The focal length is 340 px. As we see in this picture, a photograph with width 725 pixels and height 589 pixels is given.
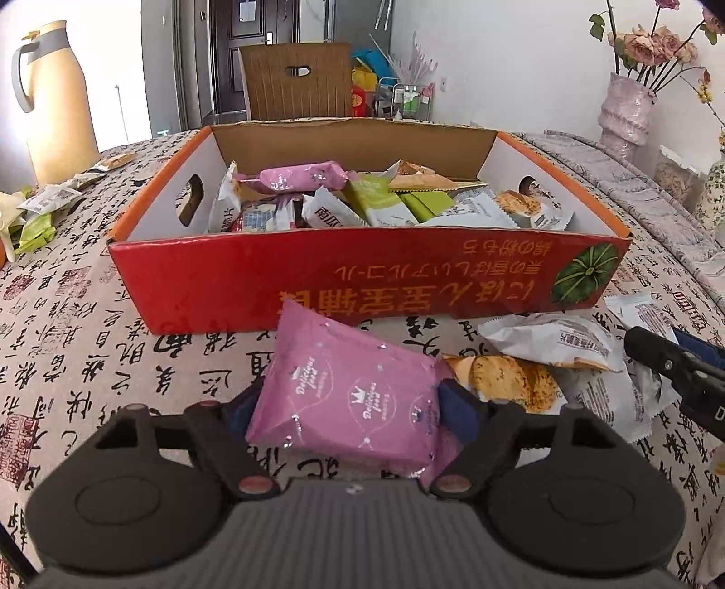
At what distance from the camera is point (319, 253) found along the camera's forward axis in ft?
0.498

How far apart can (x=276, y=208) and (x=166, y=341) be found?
0.362ft

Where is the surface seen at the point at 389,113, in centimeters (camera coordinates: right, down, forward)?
(20.1, -115.2, 182.4)

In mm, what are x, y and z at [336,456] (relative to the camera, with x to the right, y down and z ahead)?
(-7, 57, 117)

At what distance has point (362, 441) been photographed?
0.382 feet

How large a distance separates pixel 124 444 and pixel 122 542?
0.150 feet

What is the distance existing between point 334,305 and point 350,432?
3.04 inches

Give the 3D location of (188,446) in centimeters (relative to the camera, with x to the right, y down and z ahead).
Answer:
(-4.8, 4.1, 8.2)

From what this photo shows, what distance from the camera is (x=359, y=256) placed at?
6.14 inches

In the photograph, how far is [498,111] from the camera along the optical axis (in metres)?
1.162

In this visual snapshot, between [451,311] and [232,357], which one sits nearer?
[232,357]

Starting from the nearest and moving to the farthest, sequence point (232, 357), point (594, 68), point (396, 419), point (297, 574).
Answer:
point (297, 574) → point (396, 419) → point (232, 357) → point (594, 68)

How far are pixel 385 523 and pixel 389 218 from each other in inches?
8.40

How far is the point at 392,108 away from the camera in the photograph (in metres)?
1.770

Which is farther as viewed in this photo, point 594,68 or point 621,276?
point 594,68

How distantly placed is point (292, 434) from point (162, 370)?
9.9 cm

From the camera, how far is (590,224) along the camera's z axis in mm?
212

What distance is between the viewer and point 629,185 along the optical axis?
0.470 m

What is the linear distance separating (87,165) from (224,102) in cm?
412.7

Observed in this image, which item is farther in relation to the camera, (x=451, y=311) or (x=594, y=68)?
(x=594, y=68)

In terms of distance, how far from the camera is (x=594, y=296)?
20.7 cm

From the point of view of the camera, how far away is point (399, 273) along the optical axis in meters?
0.168

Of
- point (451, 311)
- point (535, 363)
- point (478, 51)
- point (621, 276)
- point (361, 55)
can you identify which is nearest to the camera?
point (535, 363)
